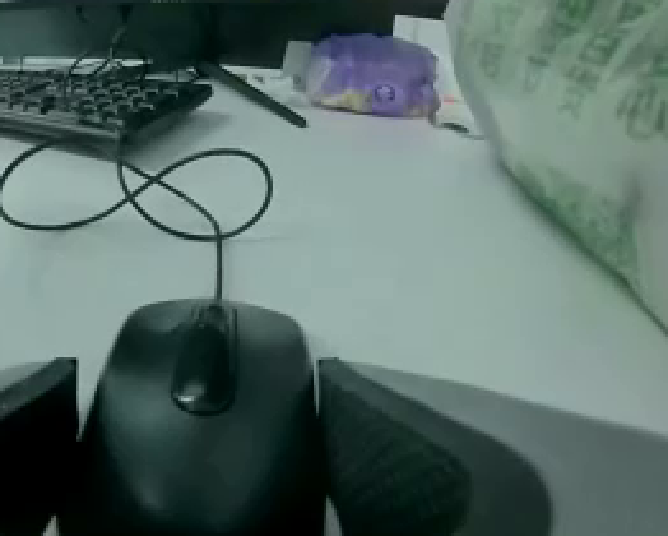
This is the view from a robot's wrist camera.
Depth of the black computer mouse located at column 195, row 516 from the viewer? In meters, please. About 0.072 m.
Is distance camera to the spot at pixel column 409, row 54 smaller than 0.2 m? no
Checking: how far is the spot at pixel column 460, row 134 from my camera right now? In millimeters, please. Its depth is about 411 mm.
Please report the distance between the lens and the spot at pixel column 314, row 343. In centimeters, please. Somewhere near 16.0 cm.
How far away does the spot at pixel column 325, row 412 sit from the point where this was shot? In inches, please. I'd estimate 3.8 in.
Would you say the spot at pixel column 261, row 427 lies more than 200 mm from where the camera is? no
